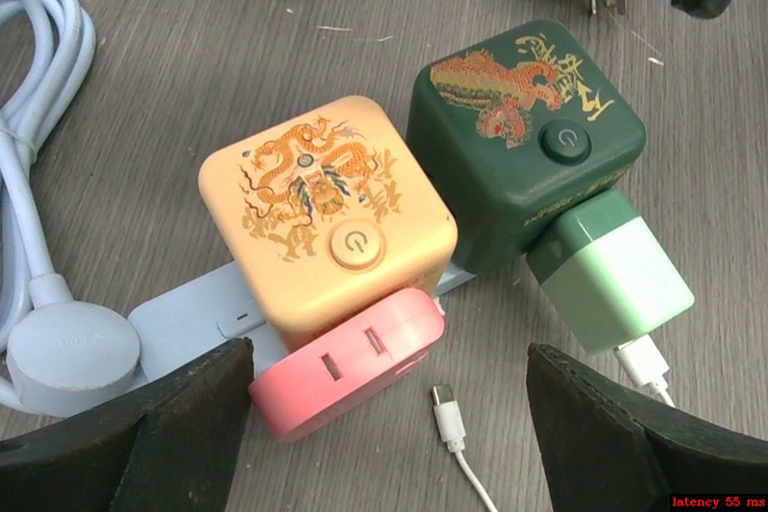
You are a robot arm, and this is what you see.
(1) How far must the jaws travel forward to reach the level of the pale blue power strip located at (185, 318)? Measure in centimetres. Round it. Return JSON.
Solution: {"answer_cm": 3}
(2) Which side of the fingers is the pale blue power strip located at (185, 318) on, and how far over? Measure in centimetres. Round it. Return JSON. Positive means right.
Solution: {"right_cm": -7}
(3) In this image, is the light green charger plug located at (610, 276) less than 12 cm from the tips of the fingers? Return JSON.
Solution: {"answer": true}
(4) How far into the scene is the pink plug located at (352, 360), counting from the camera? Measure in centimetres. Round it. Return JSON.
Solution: {"answer_cm": 13}
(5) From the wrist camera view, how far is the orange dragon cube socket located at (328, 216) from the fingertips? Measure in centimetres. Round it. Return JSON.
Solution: {"answer_cm": 4}
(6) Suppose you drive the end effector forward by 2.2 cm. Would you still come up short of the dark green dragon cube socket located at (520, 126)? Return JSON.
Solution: {"answer": true}
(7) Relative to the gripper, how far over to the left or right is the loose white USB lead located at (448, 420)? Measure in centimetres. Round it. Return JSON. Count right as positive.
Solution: {"right_cm": 2}
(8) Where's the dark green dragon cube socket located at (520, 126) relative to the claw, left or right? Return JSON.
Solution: {"answer": "right"}
